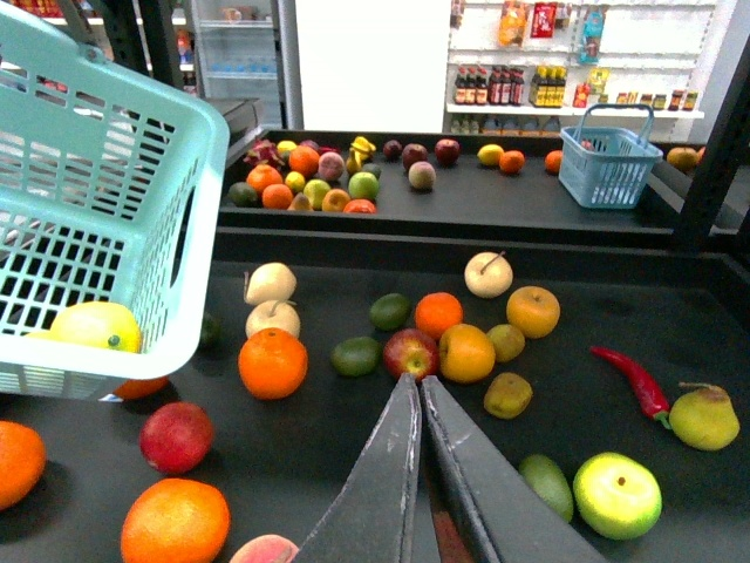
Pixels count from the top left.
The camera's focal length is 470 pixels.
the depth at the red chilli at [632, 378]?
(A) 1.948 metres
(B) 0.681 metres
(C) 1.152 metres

(B)

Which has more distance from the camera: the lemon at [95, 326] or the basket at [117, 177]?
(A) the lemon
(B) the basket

(B)

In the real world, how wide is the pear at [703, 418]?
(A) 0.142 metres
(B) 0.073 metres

(B)

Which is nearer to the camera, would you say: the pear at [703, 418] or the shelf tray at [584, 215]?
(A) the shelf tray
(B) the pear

(B)

